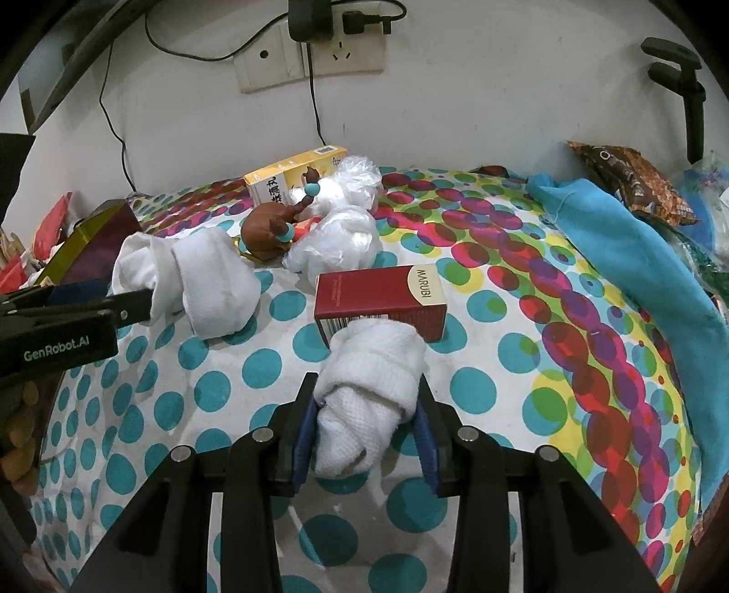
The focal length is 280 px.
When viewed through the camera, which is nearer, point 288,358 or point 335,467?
point 335,467

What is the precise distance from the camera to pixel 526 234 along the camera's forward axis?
0.630ft

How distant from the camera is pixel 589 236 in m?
0.16

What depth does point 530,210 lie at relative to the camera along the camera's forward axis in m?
0.21

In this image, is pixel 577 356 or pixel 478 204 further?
pixel 478 204

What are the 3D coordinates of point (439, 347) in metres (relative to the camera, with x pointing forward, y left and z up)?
(0.137, -0.038, -0.019)

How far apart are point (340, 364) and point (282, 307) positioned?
0.09m

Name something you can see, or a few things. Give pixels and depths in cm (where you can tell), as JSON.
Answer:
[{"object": "blue cloth", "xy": [615, 256]}, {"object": "red box", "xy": [383, 301], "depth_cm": 12.4}, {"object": "dotted bedspread", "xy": [255, 365], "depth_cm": 14.1}, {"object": "rolled white sock", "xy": [369, 392], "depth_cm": 8.8}, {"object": "snack bag", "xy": [634, 183]}]

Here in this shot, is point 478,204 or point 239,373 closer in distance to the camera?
point 239,373

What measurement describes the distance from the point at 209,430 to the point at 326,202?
159 mm

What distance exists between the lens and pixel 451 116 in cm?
23.0

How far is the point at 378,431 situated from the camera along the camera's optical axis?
0.08 metres

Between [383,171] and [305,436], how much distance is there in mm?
277

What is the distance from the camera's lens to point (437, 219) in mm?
209

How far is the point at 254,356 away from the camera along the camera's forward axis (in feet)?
0.47

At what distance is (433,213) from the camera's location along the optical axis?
8.49 inches

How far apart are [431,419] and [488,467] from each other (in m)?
0.03

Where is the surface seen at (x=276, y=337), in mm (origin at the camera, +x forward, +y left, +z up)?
(152, 49, -15)
